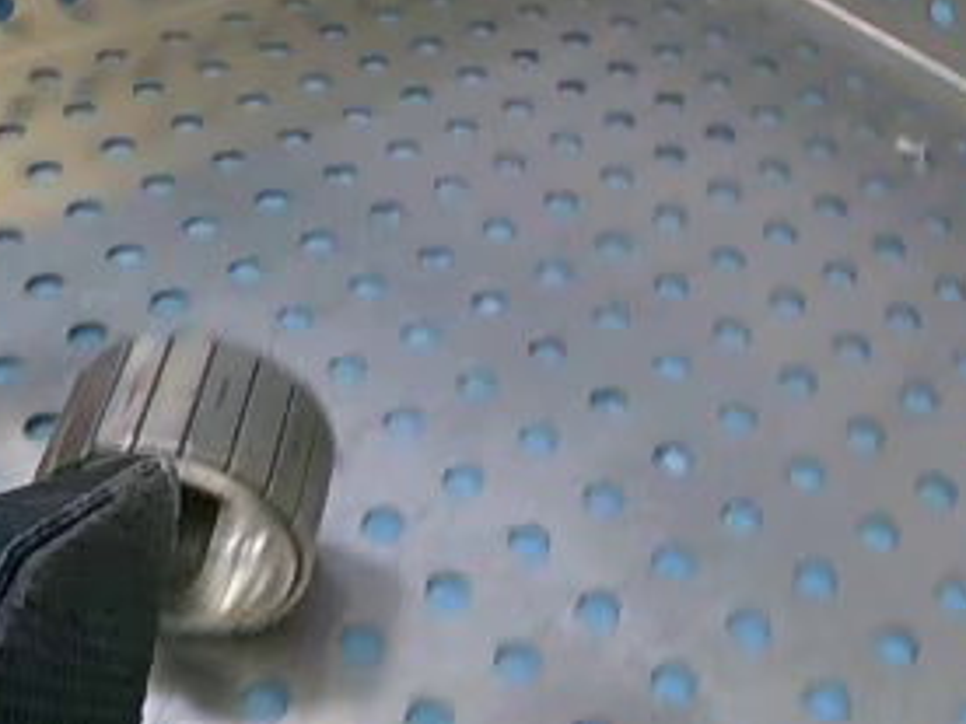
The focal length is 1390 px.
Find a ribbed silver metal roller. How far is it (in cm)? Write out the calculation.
Position in the image: (197, 400)
Edges: (106, 348), (303, 589)
Apparent span = sqrt((303 - 106)^2 + (589 - 348)^2) = 311 px
Real span ≈ 3.9 cm
Distance = focal length * real span / apparent span = 1390 * 3.9 / 311 = 17.4 cm
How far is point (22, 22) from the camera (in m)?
0.274
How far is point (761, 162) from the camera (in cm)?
27.0
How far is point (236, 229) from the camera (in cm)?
24.5
